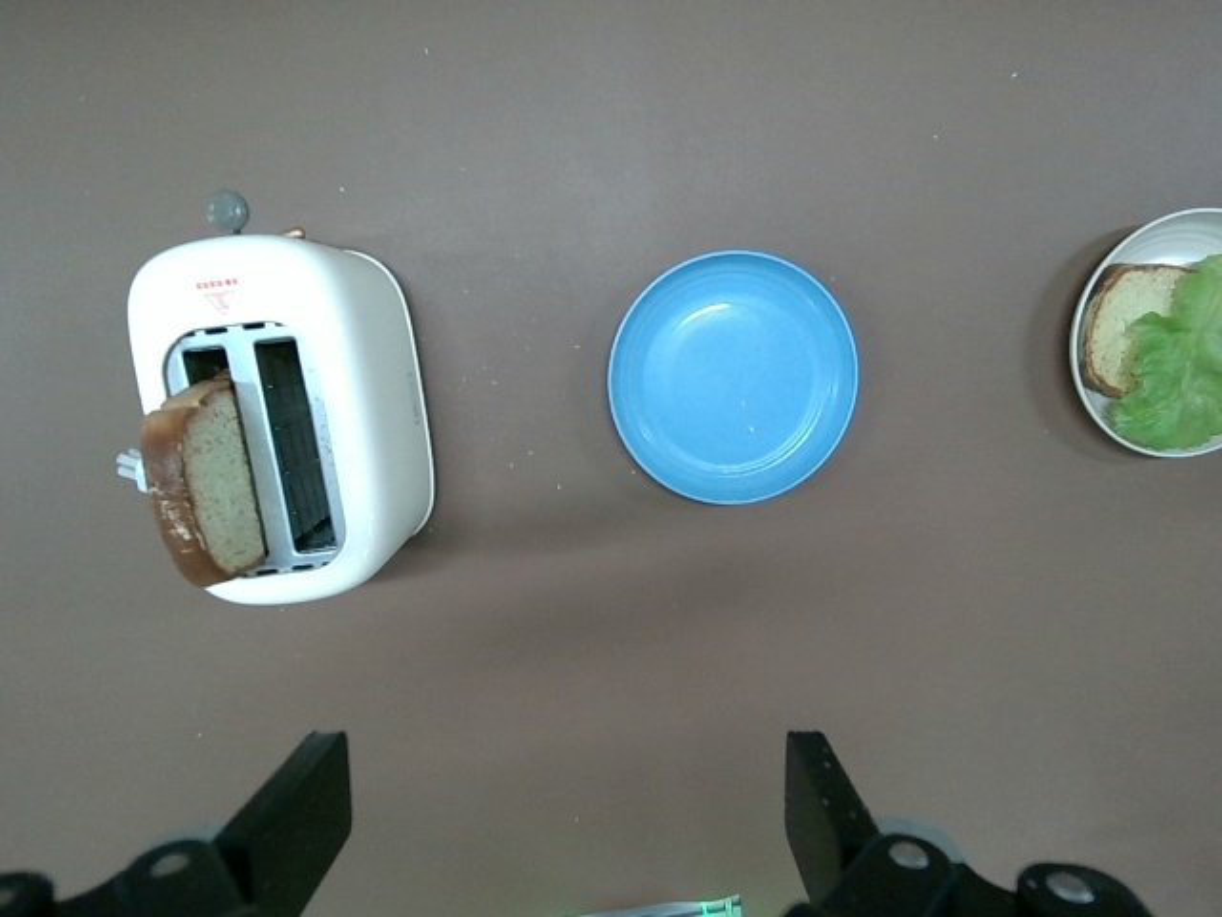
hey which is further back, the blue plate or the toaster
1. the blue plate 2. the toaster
1
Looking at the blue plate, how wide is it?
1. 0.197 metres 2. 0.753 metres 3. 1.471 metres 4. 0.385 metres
1
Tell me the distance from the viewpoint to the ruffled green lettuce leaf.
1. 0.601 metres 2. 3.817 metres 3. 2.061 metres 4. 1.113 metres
1
